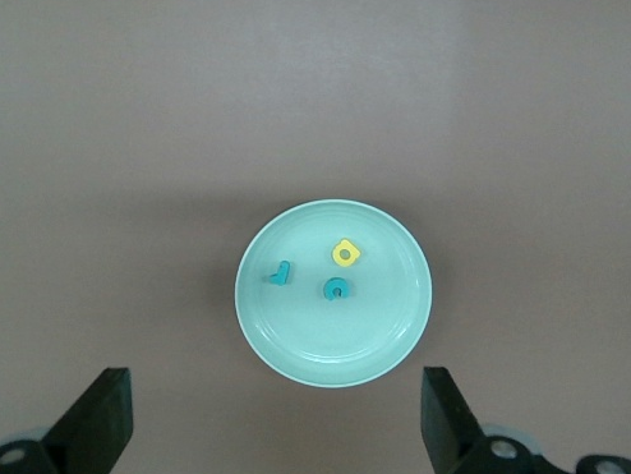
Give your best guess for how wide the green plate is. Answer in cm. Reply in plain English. Looks like 19.6 cm.
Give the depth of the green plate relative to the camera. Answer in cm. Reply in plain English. Looks like 52.2 cm.
